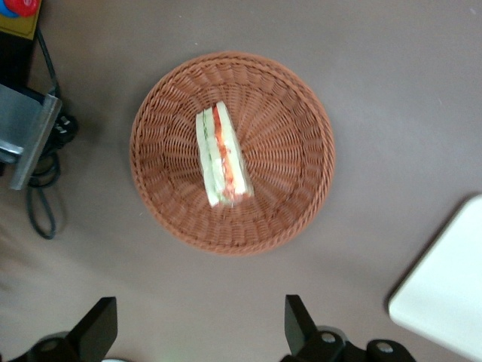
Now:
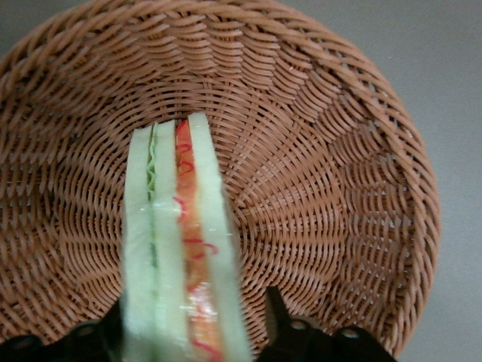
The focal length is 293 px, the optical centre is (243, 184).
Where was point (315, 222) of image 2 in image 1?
[284, 139]
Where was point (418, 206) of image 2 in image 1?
[317, 117]
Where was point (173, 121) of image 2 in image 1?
[211, 108]
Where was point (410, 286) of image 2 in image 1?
[324, 152]
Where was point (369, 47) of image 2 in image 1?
[291, 51]
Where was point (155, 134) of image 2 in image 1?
[205, 114]
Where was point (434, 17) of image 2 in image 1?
[317, 30]
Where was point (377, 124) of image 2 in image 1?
[292, 88]
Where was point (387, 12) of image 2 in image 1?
[295, 33]
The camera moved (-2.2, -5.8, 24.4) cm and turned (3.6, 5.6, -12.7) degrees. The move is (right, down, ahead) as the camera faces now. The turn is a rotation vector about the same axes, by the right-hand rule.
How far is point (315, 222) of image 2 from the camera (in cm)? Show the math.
In image 1: (284, 139)
Lens distortion: small
Without the rotation = (284, 139) rotated by (-3.6, -5.6, 12.7) degrees = (262, 165)
Disparity in y = 165 - 222 = -57 px
Pixels from centre = 165 - 184 = -19 px
Depth = (focal length * move down - pixels from centre * move ahead) / disparity = (293 * (-5.8) - (-19) * 24.4) / (-57) = (-1699.4 - (-463.6)) / (-57) = -1235.8 / (-57) = 21.7 cm
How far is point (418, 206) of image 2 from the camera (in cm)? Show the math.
In image 1: (317, 117)
Lens distortion: small
Without the rotation = (317, 117) rotated by (-3.6, -5.6, 12.7) degrees = (297, 151)
Disparity in x = 297 - 418 = -121 px
Pixels from centre = 297 - 243 = 54 px
Depth = (focal length * move right - pixels from centre * move ahead) / disparity = (293 * (-2.2) - 54 * 24.4) / (-121) = (-644.6 - 1317.6) / (-121) = -1962.2 / (-121) = 16.2 cm
